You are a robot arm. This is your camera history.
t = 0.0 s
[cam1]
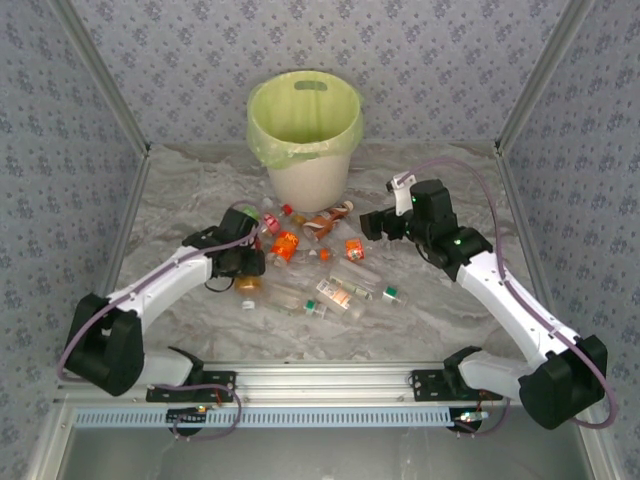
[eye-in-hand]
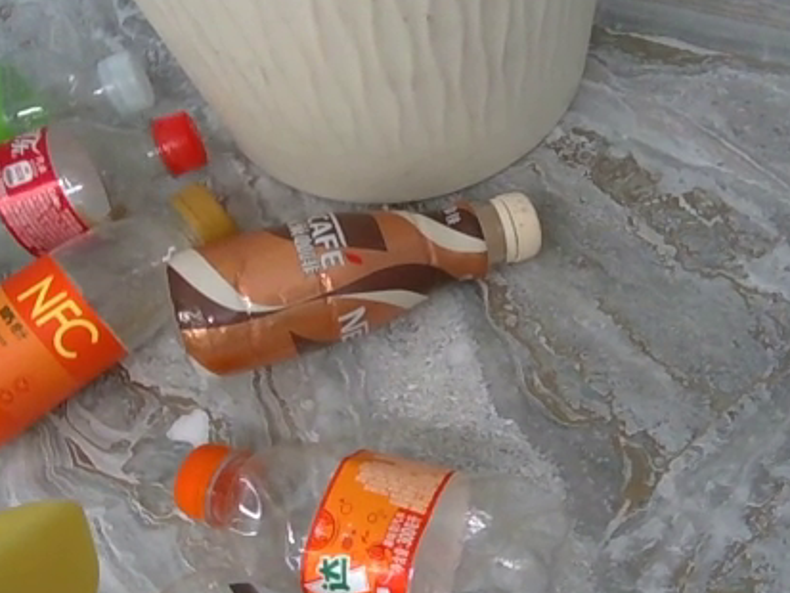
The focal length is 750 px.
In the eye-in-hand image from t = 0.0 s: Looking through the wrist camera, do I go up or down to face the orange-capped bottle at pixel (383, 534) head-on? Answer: Down.
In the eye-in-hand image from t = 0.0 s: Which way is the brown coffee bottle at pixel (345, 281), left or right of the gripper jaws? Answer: Left.
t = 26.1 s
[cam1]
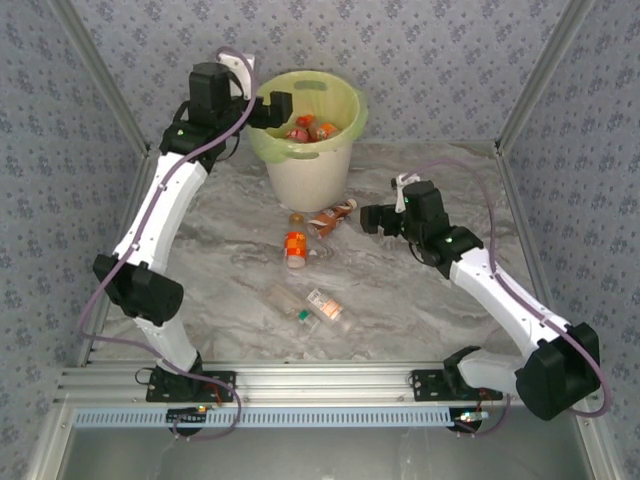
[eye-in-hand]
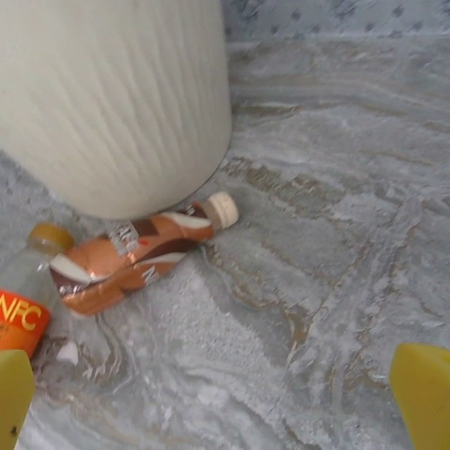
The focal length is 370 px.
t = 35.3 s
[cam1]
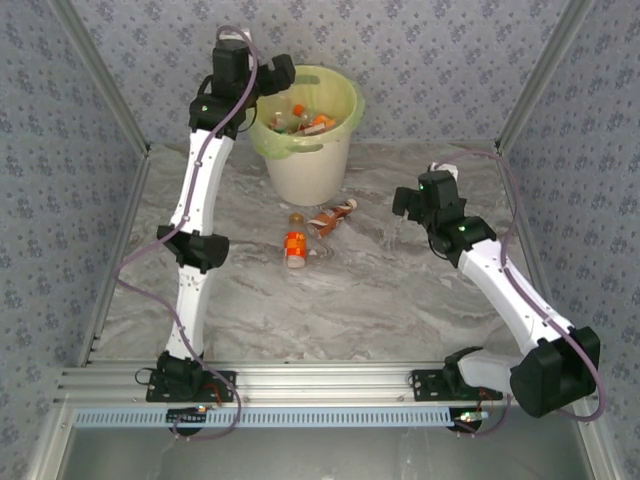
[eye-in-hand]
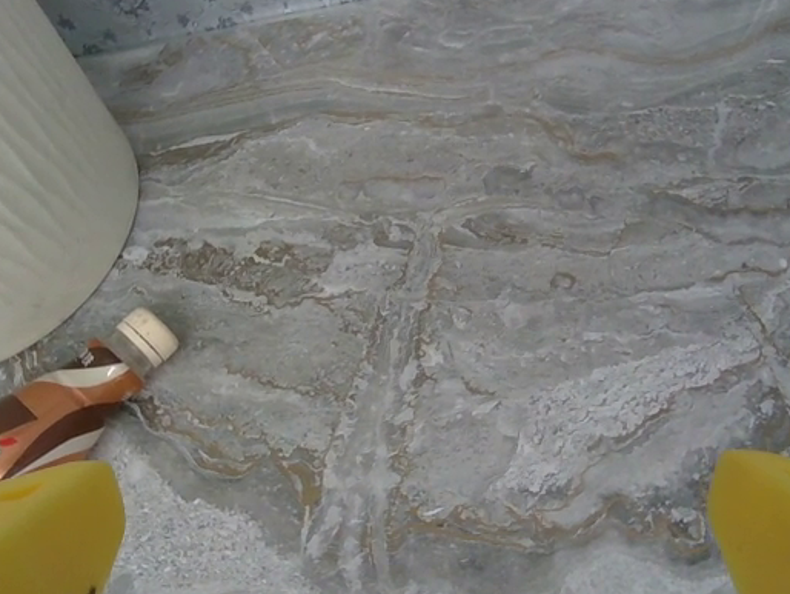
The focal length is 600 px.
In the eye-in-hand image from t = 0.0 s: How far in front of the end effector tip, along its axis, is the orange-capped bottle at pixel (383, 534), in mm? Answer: About 121 mm.
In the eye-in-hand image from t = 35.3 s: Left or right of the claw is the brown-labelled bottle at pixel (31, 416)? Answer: Left.
